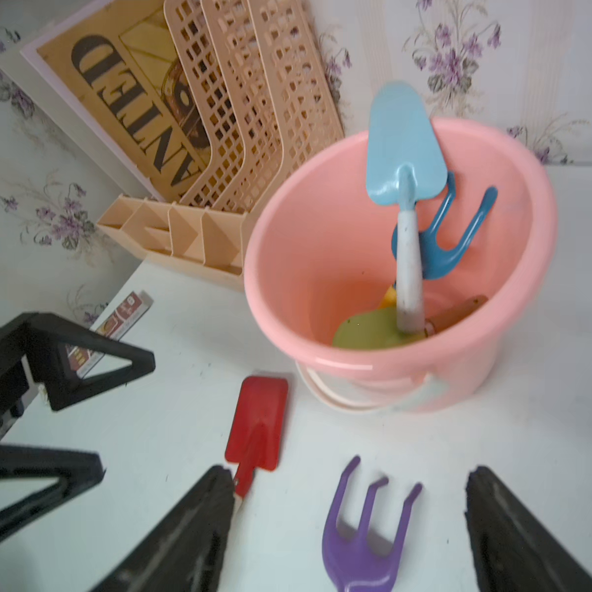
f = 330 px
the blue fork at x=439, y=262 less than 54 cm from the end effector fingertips Yes.
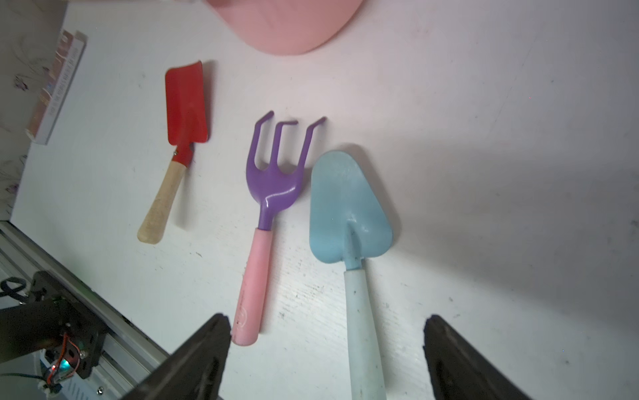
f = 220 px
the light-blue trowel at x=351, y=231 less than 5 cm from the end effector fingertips No.
